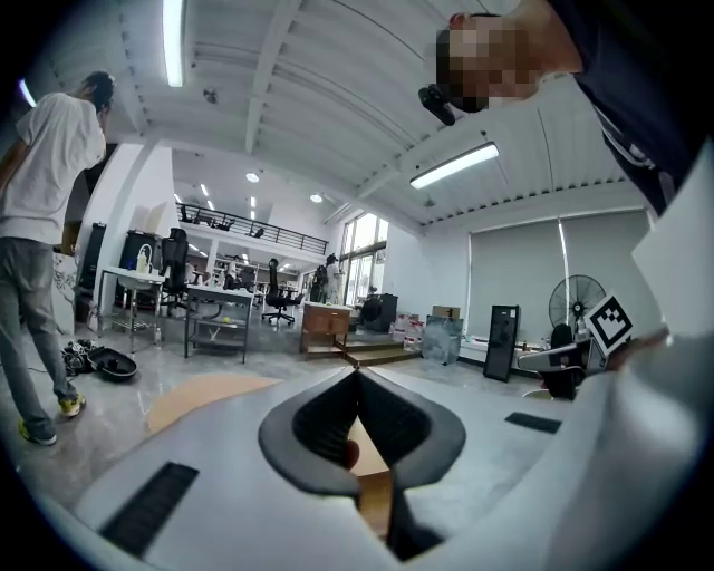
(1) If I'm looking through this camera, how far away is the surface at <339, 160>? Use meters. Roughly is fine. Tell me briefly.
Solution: About 2.2 m.
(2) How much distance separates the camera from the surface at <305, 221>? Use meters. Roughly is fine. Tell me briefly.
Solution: About 6.0 m.
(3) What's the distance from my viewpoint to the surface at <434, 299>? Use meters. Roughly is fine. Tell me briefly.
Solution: Estimated at 3.5 m.
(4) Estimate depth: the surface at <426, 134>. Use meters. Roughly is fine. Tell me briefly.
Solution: Looks like 1.6 m.
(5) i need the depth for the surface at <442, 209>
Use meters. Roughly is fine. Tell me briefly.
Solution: Close to 3.1 m.
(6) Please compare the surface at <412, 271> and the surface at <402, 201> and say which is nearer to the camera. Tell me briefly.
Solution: The surface at <402, 201>.
